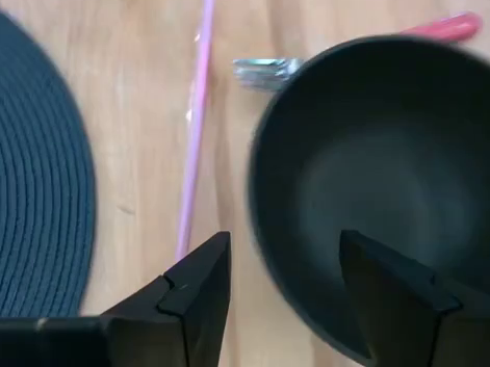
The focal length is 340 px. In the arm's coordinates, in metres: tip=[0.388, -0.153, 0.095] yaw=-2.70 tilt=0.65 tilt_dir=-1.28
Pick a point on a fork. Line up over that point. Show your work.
Fork: at (262, 74)
Going straight down, the gripper lands at: (252, 262)
Error right in the image ≈ 0.005 m
Error up in the image ≈ 0.124 m
Image right, in the arm's axes = (cos(yaw), sin(yaw)) = (cos(-2.70), sin(-2.70)) = (-0.904, -0.427)
Image up, in the arm's axes = (-sin(yaw), cos(yaw)) = (0.427, -0.904)
Move = error right × image right + error up × image up = 0.005 × (-0.904, -0.427) + 0.124 × (0.427, -0.904) = (0.048, -0.114) m
New position = tip + move = (0.388, -0.153) + (0.048, -0.114) = (0.436, -0.267) m
Length of the move = √(0.048² + (-0.114)²) = 0.124 m
Lined up before moving (within 0.02 m)? 0.124 ≥ 0.02, so no
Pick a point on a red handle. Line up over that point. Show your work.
Red handle: at (454, 29)
Going straight down, the gripper lands at: (252, 262)
Error right in the image ≈ 0.144 m
Error up in the image ≈ 0.164 m
Image right, in the arm's axes = (cos(yaw), sin(yaw)) = (cos(-2.70), sin(-2.70)) = (-0.904, -0.427)
Image up, in the arm's axes = (-sin(yaw), cos(yaw)) = (0.427, -0.904)
Move = error right × image right + error up × image up = 0.144 × (-0.904, -0.427) + 0.164 × (0.427, -0.904) = (-0.060, -0.210) m
New position = tip + move = (0.388, -0.153) + (-0.060, -0.210) = (0.328, -0.363) m
Length of the move = √((-0.060)² + (-0.210)²) = 0.218 m
Lined up before moving (within 0.02 m)? 0.218 ≥ 0.02, so no
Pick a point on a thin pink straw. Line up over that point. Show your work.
Thin pink straw: at (188, 171)
Going straight down, the gripper lands at: (252, 262)
Error right in the image ≈ -0.041 m
Error up in the image ≈ 0.055 m
Image right, in the arm's axes = (cos(yaw), sin(yaw)) = (cos(-2.70), sin(-2.70)) = (-0.904, -0.427)
Image up, in the arm's axes = (-sin(yaw), cos(yaw)) = (0.427, -0.904)
Move = error right × image right + error up × image up = -0.041 × (-0.904, -0.427) + 0.055 × (0.427, -0.904) = (0.061, -0.032) m
New position = tip + move = (0.388, -0.153) + (0.061, -0.032) = (0.449, -0.185) m
Length of the move = √(0.061² + (-0.032)²) = 0.069 m
Lined up before moving (within 0.02 m)? 0.069 ≥ 0.02, so no
